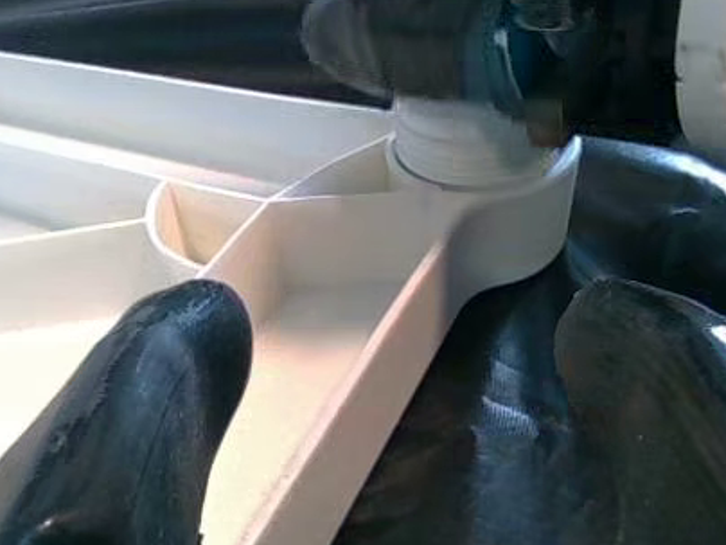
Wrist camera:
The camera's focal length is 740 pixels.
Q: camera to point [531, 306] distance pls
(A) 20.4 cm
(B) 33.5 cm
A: (A)
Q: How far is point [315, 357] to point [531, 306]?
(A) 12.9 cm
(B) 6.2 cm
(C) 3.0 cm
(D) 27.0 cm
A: (B)
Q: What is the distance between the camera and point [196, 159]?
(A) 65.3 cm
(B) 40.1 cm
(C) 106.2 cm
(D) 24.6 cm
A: (D)
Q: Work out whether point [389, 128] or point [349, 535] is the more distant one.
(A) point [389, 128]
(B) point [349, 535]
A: (A)
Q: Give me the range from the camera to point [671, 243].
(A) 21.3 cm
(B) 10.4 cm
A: (A)
